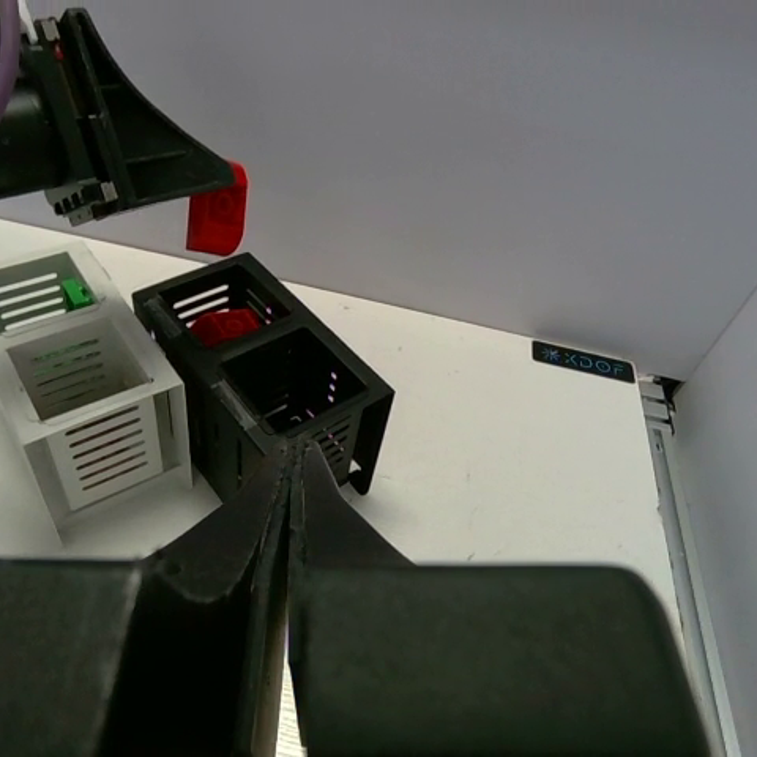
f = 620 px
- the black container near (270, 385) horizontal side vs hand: Left
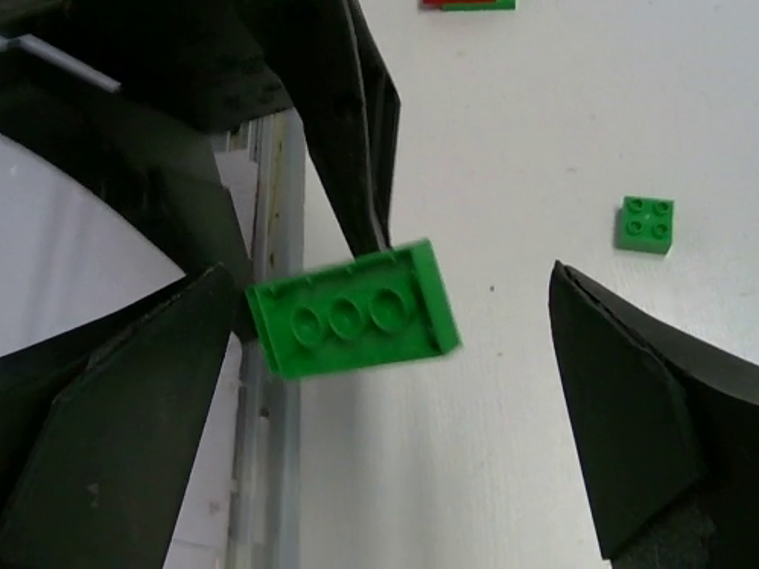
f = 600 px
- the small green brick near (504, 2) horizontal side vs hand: Right
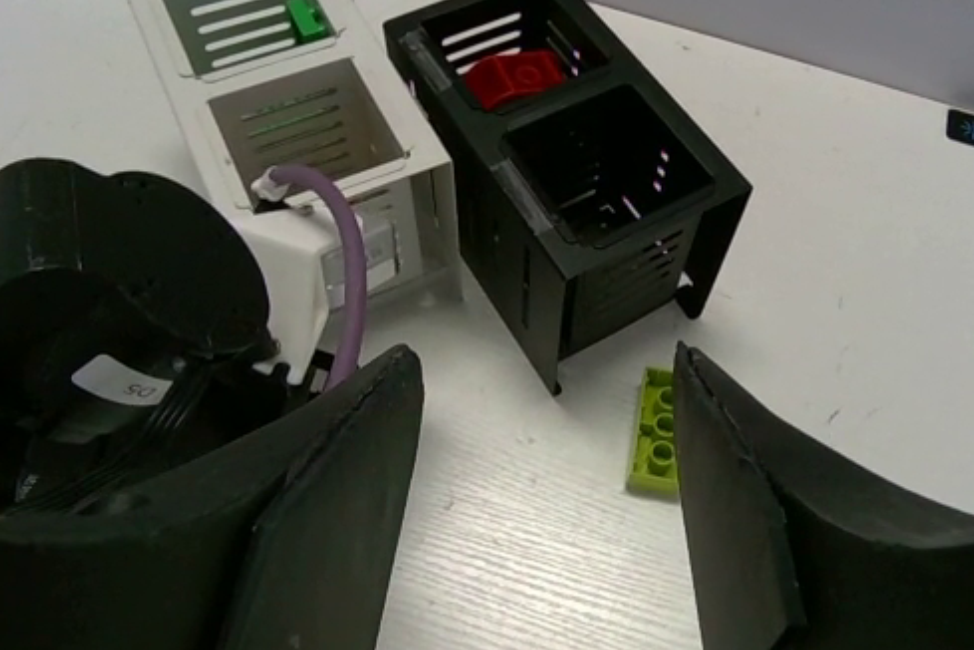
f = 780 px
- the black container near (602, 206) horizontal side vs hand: Right
